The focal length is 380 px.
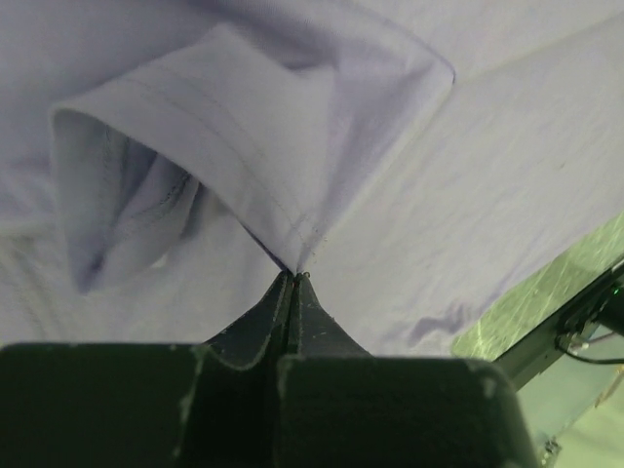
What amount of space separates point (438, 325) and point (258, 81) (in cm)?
26.1

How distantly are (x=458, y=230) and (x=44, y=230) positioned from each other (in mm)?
256

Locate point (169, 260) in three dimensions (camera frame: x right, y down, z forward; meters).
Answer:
(-0.065, 0.011, 0.174)

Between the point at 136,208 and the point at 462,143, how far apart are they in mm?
198

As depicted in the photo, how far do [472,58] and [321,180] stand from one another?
0.12m

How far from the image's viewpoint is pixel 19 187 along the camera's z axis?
0.13 metres

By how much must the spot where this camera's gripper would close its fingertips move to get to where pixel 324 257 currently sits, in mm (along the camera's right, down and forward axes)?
(14, -5, 75)

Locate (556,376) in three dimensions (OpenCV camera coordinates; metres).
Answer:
(0.403, 0.230, 0.619)

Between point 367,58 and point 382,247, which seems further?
point 382,247

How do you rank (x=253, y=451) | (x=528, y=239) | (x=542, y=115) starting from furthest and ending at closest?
(x=528, y=239), (x=542, y=115), (x=253, y=451)

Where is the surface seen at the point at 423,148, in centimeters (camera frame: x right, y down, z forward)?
(6.8, -5.3, 22.9)

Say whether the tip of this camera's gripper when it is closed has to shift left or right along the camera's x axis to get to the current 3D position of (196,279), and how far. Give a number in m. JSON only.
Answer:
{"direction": "left", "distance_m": 0.050}

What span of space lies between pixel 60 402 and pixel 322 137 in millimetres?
174

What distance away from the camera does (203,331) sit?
0.662ft

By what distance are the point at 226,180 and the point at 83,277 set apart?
70 millimetres

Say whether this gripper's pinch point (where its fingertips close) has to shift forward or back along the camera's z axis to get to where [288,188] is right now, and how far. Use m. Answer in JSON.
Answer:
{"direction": "forward", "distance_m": 0.038}

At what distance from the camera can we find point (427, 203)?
0.829 ft

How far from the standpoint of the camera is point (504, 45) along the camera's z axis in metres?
0.23

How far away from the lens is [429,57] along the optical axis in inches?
7.89

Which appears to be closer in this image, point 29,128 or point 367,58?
point 29,128

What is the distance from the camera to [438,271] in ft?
0.97

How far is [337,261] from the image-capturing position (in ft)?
0.76

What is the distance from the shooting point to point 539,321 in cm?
46.9

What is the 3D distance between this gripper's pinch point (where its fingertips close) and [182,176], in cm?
6.4

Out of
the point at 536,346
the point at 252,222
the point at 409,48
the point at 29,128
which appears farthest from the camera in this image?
the point at 536,346

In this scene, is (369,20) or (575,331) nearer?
(369,20)

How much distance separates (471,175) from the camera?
265 mm
